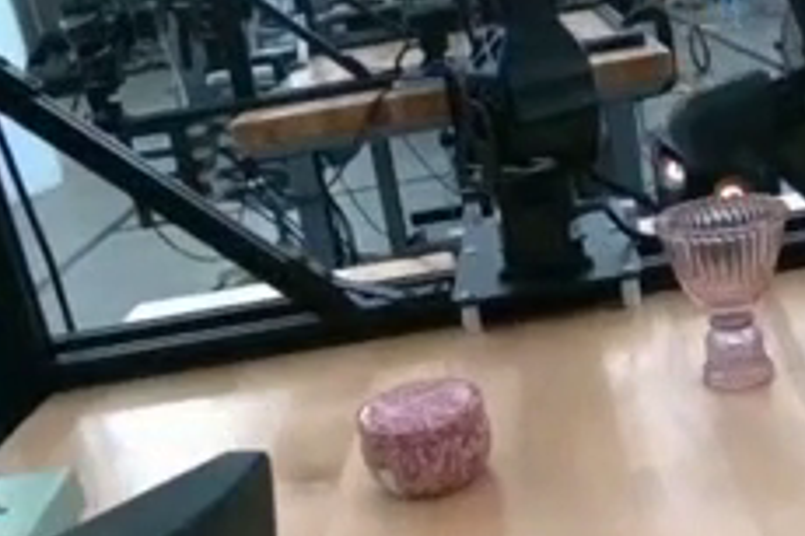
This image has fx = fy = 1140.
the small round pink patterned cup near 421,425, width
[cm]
Looks like 5.9 cm.
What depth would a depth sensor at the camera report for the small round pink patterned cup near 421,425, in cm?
52.6 cm, roughly.
